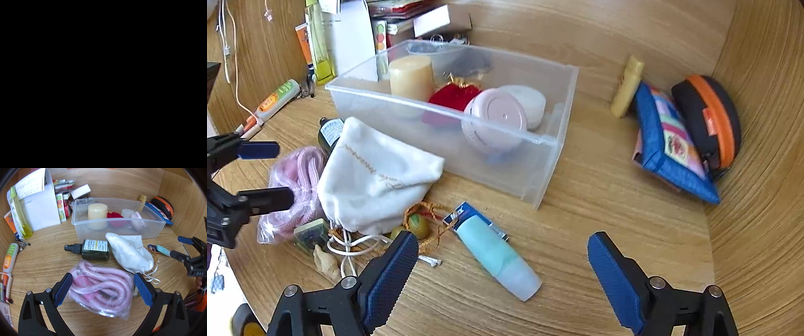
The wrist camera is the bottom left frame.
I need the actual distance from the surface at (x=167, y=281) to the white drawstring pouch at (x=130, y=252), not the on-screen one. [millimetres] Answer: 144
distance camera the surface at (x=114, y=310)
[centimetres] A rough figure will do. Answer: 9
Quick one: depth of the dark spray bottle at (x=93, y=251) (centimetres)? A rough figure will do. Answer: 14
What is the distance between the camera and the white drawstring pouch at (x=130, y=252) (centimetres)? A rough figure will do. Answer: 13
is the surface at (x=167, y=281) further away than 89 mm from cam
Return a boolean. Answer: True
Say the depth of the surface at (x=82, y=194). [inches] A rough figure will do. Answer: 9
